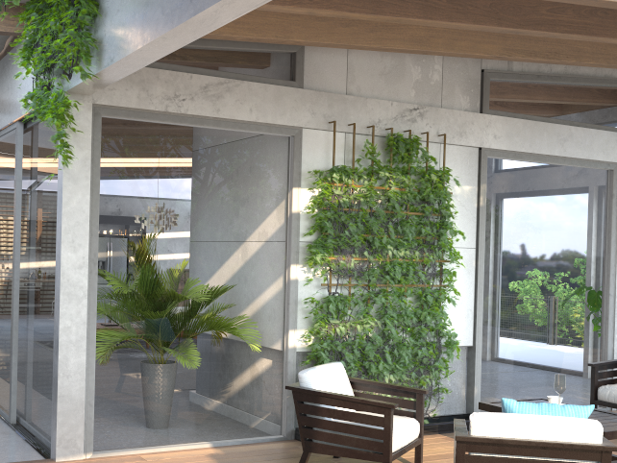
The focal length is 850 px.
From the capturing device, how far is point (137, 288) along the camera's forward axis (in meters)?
6.53

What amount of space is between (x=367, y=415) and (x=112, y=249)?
2301 mm

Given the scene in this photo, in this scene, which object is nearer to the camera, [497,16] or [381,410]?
[381,410]

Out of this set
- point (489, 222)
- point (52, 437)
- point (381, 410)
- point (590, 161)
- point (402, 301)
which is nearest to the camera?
point (381, 410)

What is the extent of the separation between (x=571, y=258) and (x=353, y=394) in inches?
141

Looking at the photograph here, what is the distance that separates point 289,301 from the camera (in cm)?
718

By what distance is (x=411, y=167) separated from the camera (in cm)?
771

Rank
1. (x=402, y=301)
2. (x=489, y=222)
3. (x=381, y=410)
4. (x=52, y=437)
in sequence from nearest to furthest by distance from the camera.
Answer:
(x=381, y=410) → (x=52, y=437) → (x=402, y=301) → (x=489, y=222)

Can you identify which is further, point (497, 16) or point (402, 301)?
point (402, 301)

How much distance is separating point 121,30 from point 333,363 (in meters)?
2.85

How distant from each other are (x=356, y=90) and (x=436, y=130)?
3.03ft

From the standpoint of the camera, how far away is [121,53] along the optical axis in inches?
201

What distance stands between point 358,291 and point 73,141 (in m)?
2.81

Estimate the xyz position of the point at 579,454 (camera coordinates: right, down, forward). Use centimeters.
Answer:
(138, 114, 437)

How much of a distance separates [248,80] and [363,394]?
2693 mm

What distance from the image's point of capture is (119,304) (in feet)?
21.2

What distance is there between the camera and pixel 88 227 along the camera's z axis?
6.28 meters

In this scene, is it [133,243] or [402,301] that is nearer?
[133,243]

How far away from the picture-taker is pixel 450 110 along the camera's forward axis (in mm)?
8074

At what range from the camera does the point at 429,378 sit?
8.05m

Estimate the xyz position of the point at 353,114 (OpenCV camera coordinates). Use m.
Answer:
(0.39, -1.02, 7.51)

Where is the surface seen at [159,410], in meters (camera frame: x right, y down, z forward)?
(-1.17, 1.41, 6.60)

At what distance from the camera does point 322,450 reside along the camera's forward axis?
19.1 ft
